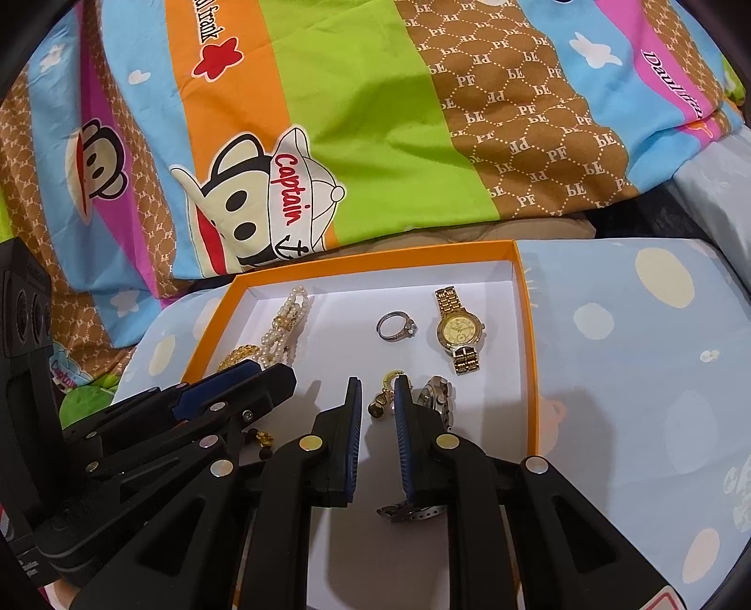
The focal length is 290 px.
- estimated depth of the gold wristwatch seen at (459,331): 0.142 metres
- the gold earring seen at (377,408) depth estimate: 0.142 metres
